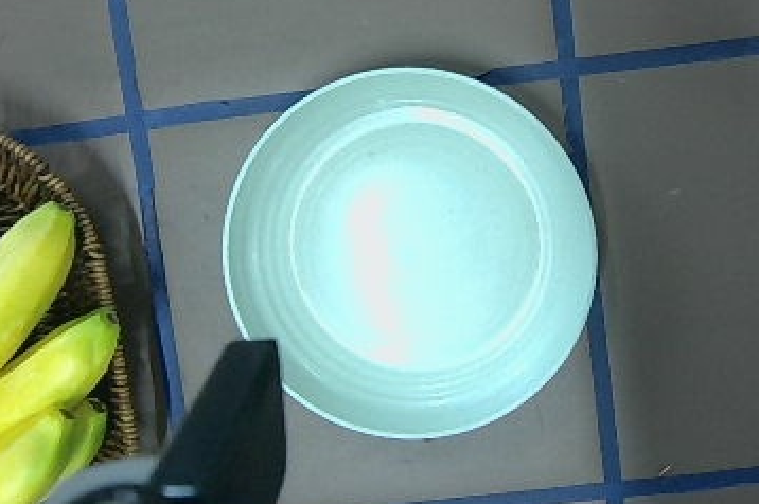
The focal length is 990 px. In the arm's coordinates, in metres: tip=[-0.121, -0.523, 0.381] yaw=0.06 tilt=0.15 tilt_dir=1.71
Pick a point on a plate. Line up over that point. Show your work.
Plate: at (412, 238)
Going straight down, the gripper lands at: (553, 151)
Error right in the image ≈ -0.076 m
Error up in the image ≈ -0.048 m
Image right, in the arm's axes = (cos(yaw), sin(yaw)) = (cos(0.06), sin(0.06)) = (0.998, 0.060)
Image up, in the arm's axes = (-sin(yaw), cos(yaw)) = (-0.060, 0.998)
Move = error right × image right + error up × image up = -0.076 × (0.998, 0.060) + (-0.048) × (-0.060, 0.998) = (-0.073, -0.052) m
New position = tip + move = (-0.121, -0.523) + (-0.073, -0.052) = (-0.194, -0.575) m
Distance to move = √((-0.073)² + (-0.052)²) = 0.090 m
Lined up before moving (within 0.02 m)? 0.090 ≥ 0.02, so no
